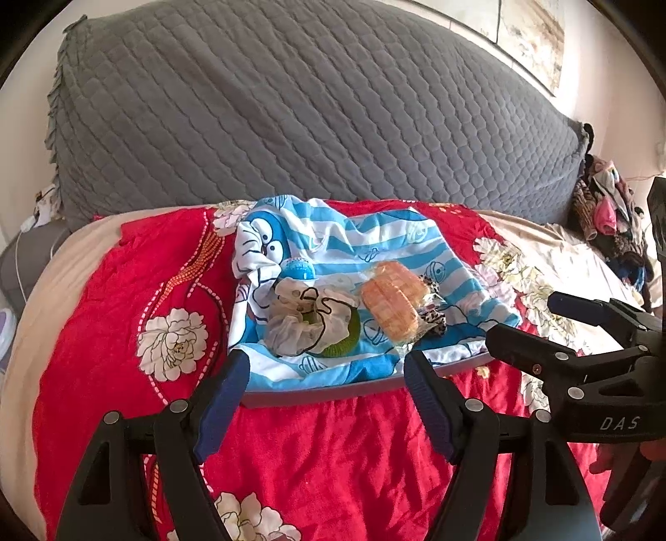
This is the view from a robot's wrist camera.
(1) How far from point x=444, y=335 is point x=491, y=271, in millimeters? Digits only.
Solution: 202
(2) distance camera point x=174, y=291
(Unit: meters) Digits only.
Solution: 0.283
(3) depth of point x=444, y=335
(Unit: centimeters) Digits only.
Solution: 29.2
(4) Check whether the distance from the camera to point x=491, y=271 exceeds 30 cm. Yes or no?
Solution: yes
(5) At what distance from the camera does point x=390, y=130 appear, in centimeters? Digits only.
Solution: 52.9
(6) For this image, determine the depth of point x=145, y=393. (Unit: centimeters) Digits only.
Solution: 19.1
